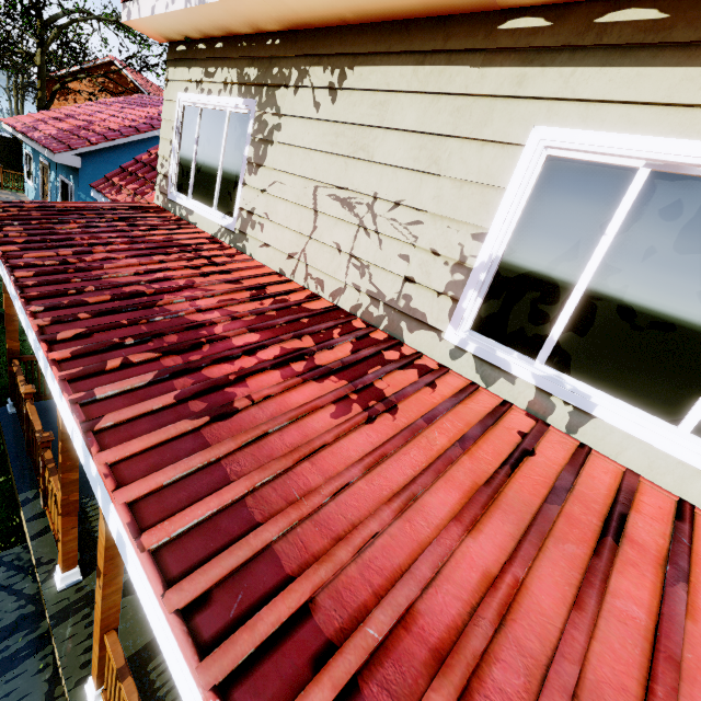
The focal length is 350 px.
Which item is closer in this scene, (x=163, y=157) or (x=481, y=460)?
(x=481, y=460)

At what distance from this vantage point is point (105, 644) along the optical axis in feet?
8.95

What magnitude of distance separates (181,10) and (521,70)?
12.4 feet

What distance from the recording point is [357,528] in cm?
138

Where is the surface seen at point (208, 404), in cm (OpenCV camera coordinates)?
(-76, 29, 188)

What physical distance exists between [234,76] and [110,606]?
5.20 meters

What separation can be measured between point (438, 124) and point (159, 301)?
2.46 metres

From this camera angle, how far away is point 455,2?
7.29 ft

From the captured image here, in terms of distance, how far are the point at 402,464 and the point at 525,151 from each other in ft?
6.49

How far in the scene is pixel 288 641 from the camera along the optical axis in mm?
1059

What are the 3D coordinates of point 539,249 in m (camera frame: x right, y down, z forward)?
(1.17, -0.63, 2.17)

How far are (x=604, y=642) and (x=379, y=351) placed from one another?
187 centimetres

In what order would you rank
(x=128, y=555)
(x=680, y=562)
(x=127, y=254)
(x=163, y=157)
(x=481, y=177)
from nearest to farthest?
(x=128, y=555)
(x=680, y=562)
(x=481, y=177)
(x=127, y=254)
(x=163, y=157)

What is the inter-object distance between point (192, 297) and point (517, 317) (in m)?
2.50

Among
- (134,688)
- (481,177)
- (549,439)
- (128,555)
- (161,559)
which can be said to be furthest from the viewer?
(134,688)

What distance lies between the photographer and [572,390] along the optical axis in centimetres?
207

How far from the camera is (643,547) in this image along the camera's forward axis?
4.97 feet

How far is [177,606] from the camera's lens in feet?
3.51

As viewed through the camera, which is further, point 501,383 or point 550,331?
point 501,383

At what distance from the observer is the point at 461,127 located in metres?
2.36

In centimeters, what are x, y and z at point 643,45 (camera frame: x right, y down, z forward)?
(146, -152, 175)

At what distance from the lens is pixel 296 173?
11.3 feet

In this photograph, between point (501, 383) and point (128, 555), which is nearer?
point (128, 555)
